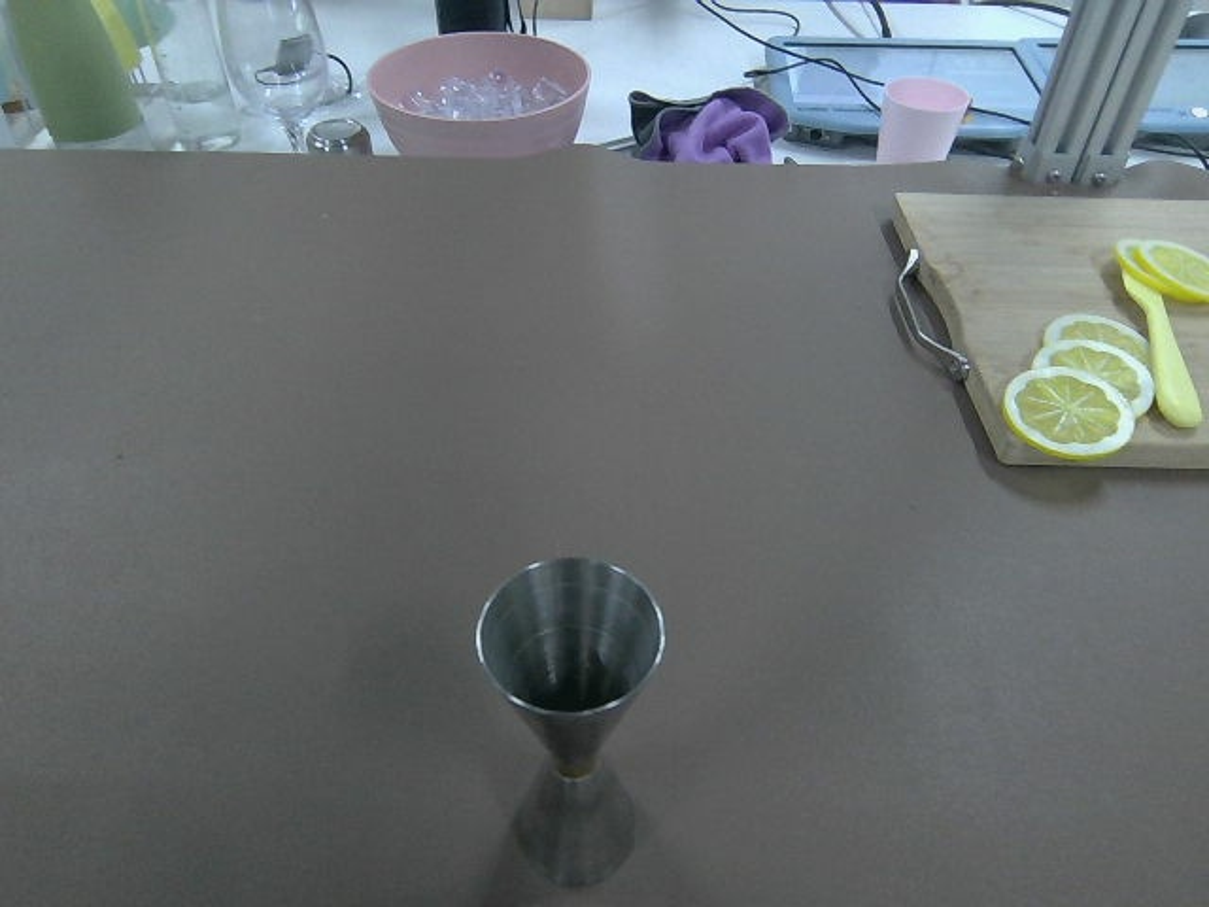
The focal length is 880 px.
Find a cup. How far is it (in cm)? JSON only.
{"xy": [926, 108], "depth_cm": 76.8}
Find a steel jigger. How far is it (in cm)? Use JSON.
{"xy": [569, 637], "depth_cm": 24.9}
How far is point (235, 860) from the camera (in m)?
0.29
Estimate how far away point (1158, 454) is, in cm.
42.2
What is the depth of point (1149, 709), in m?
0.34
